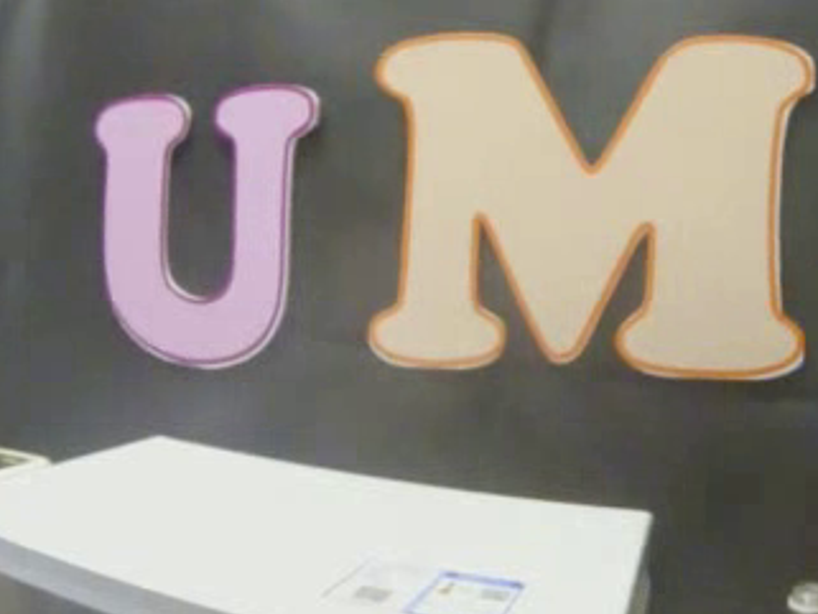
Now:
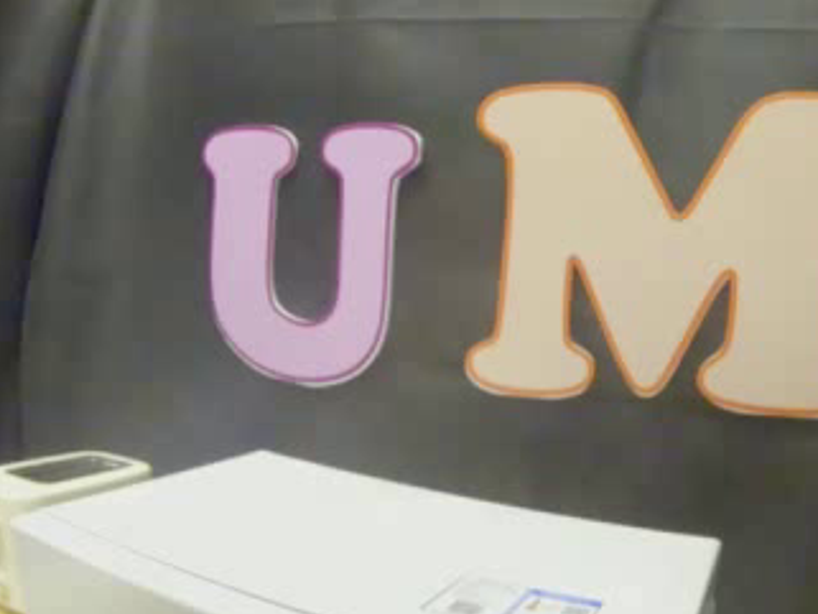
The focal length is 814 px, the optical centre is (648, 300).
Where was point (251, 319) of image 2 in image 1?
[145, 299]
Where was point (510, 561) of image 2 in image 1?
[423, 543]
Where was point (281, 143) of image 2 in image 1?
[174, 111]
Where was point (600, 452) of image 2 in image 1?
[513, 423]
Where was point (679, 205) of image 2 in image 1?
[591, 156]
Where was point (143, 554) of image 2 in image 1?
[41, 552]
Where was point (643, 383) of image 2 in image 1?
[558, 348]
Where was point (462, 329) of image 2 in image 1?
[364, 298]
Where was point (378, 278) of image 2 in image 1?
[275, 248]
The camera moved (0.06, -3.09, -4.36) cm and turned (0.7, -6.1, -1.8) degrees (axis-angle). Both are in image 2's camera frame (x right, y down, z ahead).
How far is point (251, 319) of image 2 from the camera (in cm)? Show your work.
Match in image 1: (145, 299)
Lens distortion: too large to triangulate
Estimated depth ≈ 81.8 cm
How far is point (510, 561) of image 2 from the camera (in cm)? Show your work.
Match in image 1: (423, 543)
Lens distortion: too large to triangulate
Estimated depth ≈ 51.5 cm
